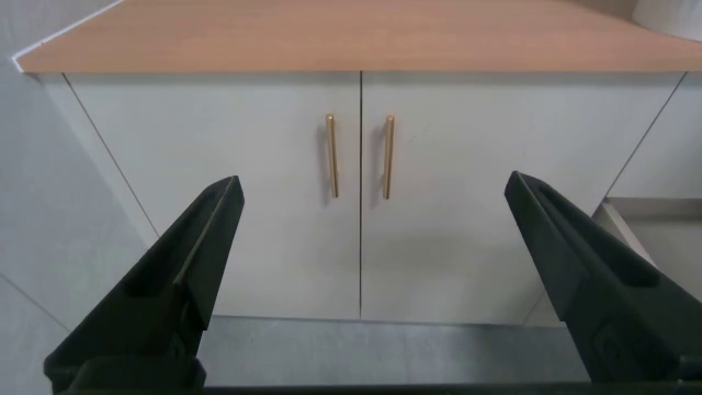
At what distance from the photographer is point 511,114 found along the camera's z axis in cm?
45.1

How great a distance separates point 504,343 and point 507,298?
8.03 inches

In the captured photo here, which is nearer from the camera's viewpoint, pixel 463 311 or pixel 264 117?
pixel 264 117

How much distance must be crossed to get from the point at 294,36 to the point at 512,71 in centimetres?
26.1

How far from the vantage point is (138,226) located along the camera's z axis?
2.105 ft

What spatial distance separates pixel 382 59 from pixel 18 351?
1.875 feet

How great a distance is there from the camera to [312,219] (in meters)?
0.61

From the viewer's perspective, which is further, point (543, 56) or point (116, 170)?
point (116, 170)

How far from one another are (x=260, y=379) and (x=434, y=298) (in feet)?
1.50

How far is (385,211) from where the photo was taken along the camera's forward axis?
58.8 cm

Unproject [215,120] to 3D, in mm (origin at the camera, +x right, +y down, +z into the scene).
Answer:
(-176, -110, 472)

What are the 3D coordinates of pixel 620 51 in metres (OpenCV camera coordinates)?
(0.310, -0.172, 0.397)

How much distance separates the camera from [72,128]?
1.629 feet

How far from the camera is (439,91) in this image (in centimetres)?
42.9

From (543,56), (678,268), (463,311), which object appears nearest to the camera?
(543,56)

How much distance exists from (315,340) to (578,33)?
822 millimetres

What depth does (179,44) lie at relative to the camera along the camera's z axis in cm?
41.3

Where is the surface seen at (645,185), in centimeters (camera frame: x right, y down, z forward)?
(45.6, -2.5, 53.4)

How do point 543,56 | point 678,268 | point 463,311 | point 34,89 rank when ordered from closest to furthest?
point 543,56
point 34,89
point 678,268
point 463,311

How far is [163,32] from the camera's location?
448mm

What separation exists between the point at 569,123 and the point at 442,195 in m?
0.20

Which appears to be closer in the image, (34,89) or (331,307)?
(34,89)

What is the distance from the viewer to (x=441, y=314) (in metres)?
0.82
